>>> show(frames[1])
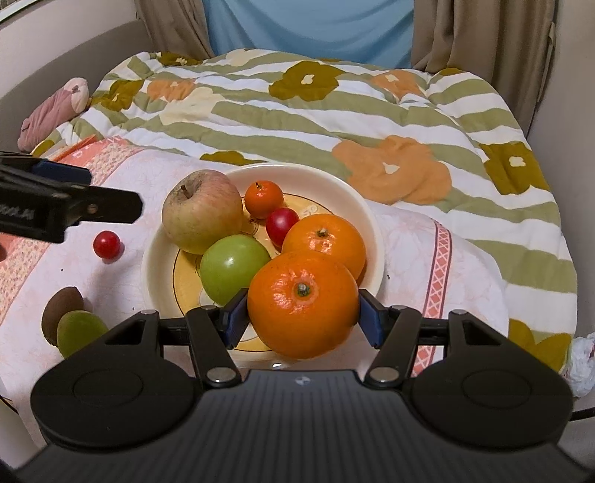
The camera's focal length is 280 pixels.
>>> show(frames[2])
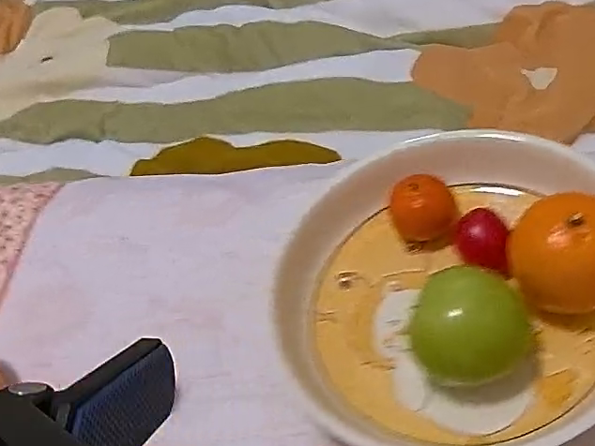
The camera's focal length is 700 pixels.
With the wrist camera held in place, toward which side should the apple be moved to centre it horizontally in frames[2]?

Left

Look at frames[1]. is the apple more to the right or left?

Left

